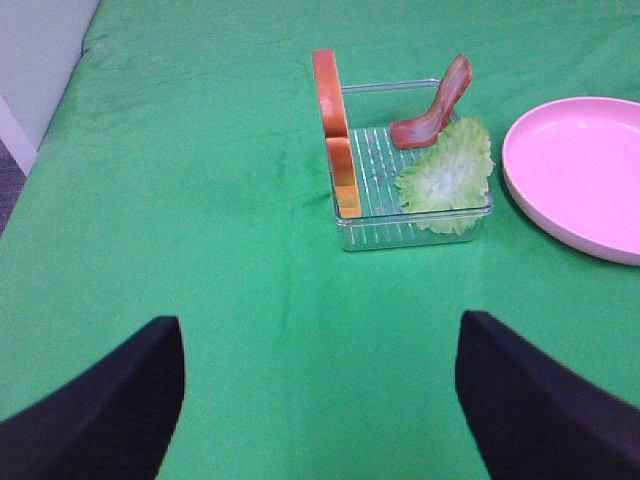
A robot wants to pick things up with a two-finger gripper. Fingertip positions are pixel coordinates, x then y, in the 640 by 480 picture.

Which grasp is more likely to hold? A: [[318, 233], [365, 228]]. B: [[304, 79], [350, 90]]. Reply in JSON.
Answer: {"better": "B", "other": "misses"}

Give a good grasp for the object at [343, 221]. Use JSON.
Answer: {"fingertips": [[400, 196], [462, 249]]}

